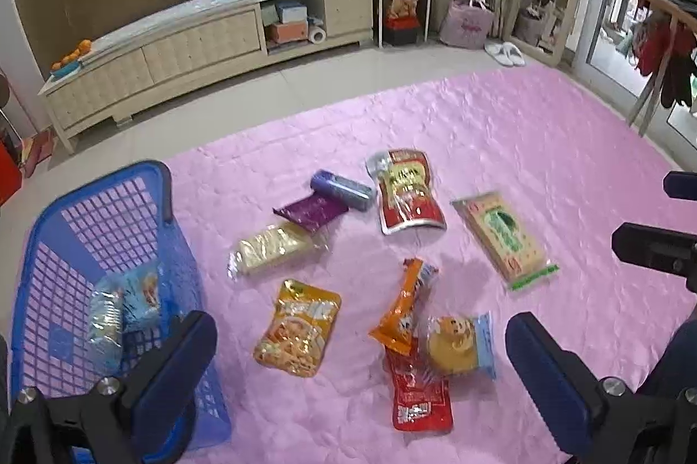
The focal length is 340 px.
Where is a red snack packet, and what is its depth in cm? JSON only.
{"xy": [423, 407], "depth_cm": 24.9}
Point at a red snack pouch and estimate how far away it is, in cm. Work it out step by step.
Position in the image: (401, 174)
Edges: (379, 198), (429, 186)
Apparent size = sqrt((429 - 379)^2 + (198 - 186)^2) = 51 px
Real size ≈ 6.0 cm
Distance = focal length * real size / apparent size = 340 * 6.0 / 51 = 40.0 cm
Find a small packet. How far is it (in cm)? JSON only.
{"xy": [292, 344], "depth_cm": 29.0}
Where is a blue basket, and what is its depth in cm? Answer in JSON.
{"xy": [113, 224], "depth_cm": 29.6}
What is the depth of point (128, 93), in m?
1.254
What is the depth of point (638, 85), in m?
1.410
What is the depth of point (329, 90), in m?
1.413
